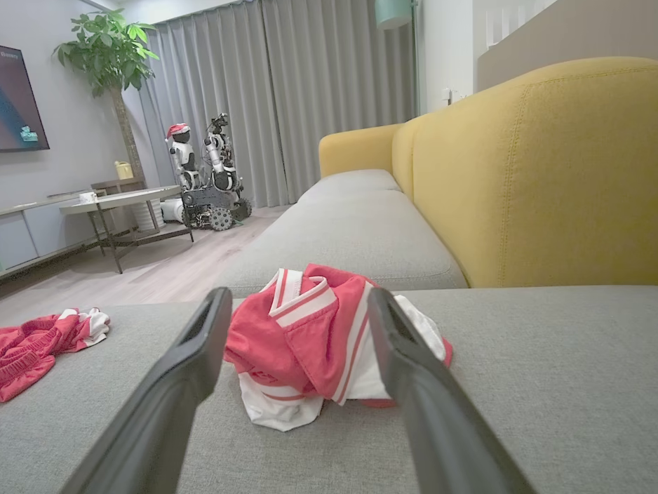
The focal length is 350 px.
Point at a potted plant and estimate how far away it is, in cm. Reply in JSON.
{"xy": [109, 54], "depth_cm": 293.8}
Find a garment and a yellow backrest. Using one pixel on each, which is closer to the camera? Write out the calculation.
Garment: pixel (299, 342), depth: about 26.3 cm
Yellow backrest: pixel (555, 163), depth: about 51.9 cm
Comparison: 26.3 < 51.9
Closer to the camera: garment
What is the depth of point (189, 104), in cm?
381.0
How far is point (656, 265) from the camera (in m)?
0.537
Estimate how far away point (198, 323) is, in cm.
9.5
